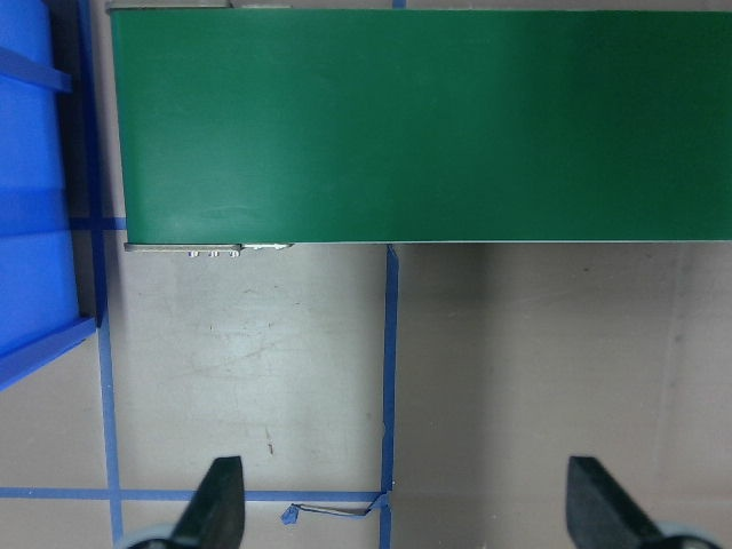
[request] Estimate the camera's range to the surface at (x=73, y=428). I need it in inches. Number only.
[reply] 17.9
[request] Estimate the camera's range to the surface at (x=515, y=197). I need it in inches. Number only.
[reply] 14.2
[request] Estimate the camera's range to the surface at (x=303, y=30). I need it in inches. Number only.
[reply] 13.5
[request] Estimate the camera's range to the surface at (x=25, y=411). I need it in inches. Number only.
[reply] 17.8
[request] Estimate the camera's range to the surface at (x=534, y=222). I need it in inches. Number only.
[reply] 14.3
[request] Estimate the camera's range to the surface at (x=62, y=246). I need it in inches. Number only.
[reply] 16.1
